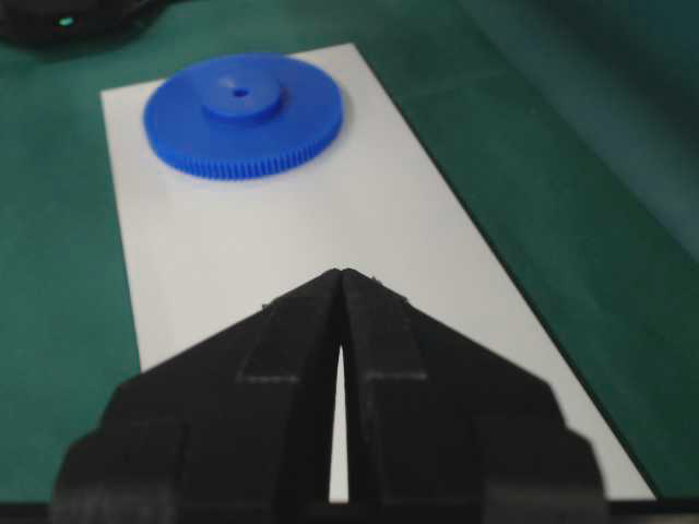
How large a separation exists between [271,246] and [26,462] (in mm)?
190

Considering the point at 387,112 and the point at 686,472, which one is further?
the point at 387,112

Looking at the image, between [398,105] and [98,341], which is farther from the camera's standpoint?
[398,105]

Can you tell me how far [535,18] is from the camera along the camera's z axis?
62.3 cm

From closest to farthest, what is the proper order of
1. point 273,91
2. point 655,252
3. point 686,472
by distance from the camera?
point 686,472 → point 655,252 → point 273,91

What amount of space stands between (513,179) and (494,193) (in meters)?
0.022

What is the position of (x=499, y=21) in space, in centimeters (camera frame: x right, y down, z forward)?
(14.1, -23.0, 64.9)

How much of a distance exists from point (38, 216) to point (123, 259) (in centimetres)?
8.4

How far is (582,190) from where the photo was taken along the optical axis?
49.3 centimetres

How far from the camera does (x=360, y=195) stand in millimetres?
493

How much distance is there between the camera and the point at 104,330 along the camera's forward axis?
1.389ft

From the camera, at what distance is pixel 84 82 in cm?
61.8

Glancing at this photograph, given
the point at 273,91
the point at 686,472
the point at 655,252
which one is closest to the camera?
the point at 686,472

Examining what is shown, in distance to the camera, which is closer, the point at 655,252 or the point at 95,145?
the point at 655,252

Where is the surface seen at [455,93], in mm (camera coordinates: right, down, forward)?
(91, -147, 582)

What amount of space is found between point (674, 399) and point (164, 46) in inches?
20.51

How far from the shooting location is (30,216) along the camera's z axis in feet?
1.634

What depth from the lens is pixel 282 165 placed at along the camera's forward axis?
0.511 meters

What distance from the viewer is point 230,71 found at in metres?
0.570

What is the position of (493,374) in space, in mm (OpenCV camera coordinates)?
(19, 13, 90)

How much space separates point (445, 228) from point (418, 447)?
399mm

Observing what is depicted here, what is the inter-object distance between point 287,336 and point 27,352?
1.185 ft

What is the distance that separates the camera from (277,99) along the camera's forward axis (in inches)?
21.37
